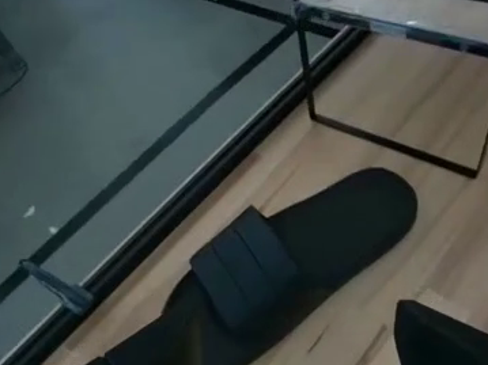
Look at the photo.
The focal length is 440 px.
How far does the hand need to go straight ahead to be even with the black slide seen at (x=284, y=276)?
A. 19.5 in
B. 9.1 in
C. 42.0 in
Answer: B
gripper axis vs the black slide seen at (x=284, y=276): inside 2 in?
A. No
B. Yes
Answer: A
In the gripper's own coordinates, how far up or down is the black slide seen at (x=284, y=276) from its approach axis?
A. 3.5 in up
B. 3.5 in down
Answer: B
